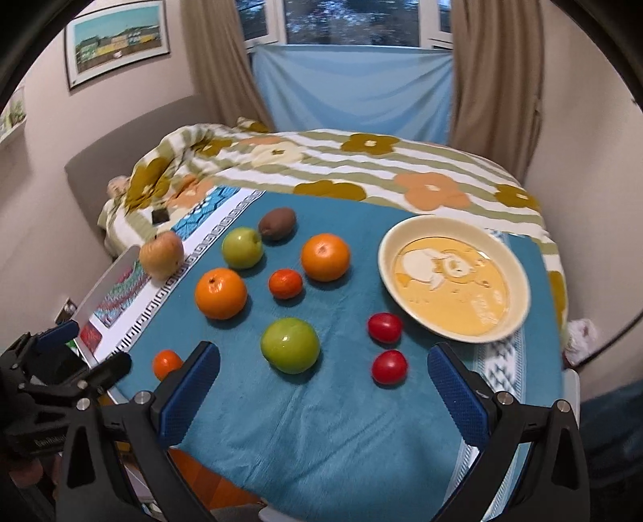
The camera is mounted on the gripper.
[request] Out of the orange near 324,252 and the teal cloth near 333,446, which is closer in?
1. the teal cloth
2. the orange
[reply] 1
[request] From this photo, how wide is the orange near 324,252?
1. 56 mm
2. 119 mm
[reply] 1
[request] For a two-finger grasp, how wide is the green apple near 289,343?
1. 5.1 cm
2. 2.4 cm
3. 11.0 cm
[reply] 1
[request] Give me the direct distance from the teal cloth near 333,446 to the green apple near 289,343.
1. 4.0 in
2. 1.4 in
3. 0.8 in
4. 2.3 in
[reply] 1
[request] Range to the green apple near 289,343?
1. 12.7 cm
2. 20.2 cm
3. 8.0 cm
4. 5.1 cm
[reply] 2
